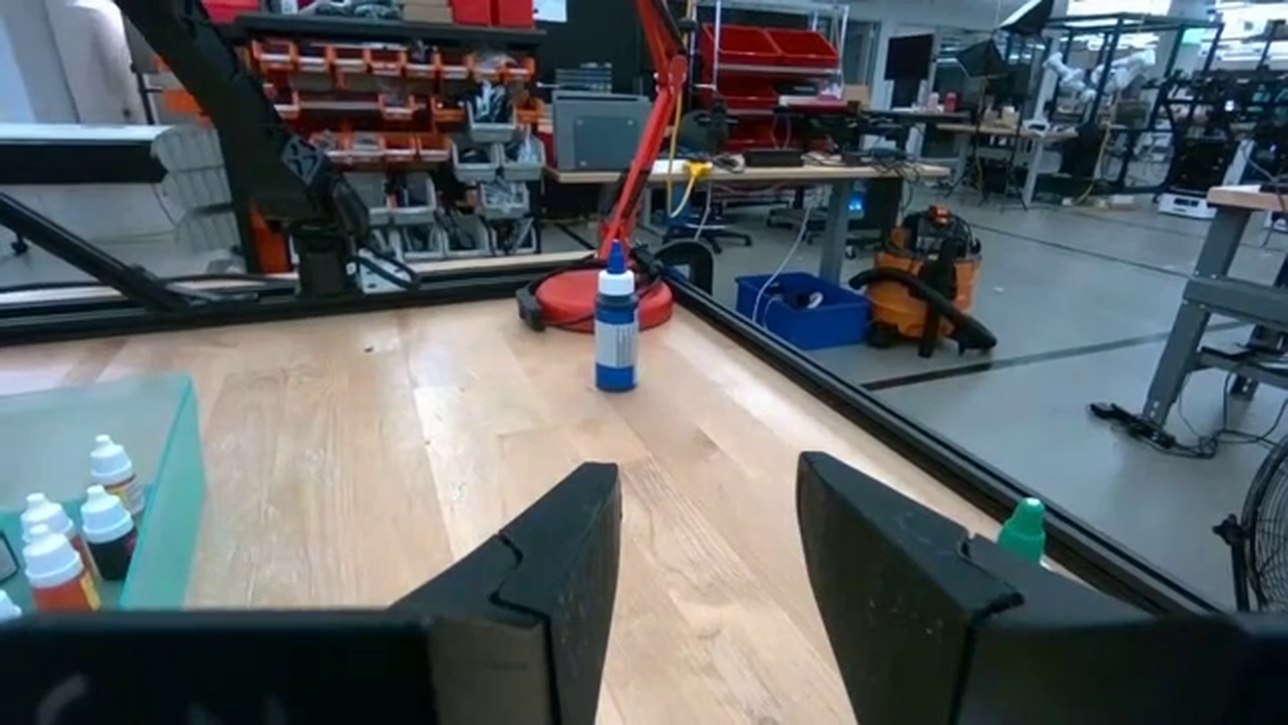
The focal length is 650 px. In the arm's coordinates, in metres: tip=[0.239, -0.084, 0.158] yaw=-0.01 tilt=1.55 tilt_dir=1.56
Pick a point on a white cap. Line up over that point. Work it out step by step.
White cap: pixel (105, 516)
Where the gripper would land: below the picture
Error right in the picture ≈ -0.264 m
Error up in the picture ≈ 0.161 m
Picture right, in the arm's axes = (cos(yaw), sin(yaw)) = (cos(-0.01), sin(-0.01)) = (1.000, -0.010)
Picture up, in the arm's axes = (-sin(yaw), cos(yaw)) = (0.010, 1.000)
Move = error right · picture right + error up · picture up = -0.264 · (1.000, -0.010) + 0.161 · (0.010, 1.000) = (-0.262, 0.164) m
Goal = tip + move = (0.239, -0.084) + (-0.262, 0.164) = (-0.023, 0.080) m
Length of the move = √((-0.262)² + 0.164²) = 0.309 m
Lined up before moving (within 0.02 m)? 0.309 ≥ 0.02, so no
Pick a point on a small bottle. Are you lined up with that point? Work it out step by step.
Small bottle: pixel (51, 574)
Where the gripper would land: below the picture
Error right in the picture ≈ -0.234 m
Error up in the picture ≈ 0.103 m
Picture right, in the arm's axes = (cos(yaw), sin(yaw)) = (cos(-0.01), sin(-0.01)) = (1.000, -0.010)
Picture up, in the arm's axes = (-sin(yaw), cos(yaw)) = (0.010, 1.000)
Move = error right · picture right + error up · picture up = -0.234 · (1.000, -0.010) + 0.103 · (0.010, 1.000) = (-0.233, 0.105) m
Goal = tip + move = (0.239, -0.084) + (-0.233, 0.105) = (0.006, 0.021) m
Length of the move = √((-0.233)² + 0.105²) = 0.256 m
Lined up (within 0.02 m)? 0.256 ≥ 0.02, so no
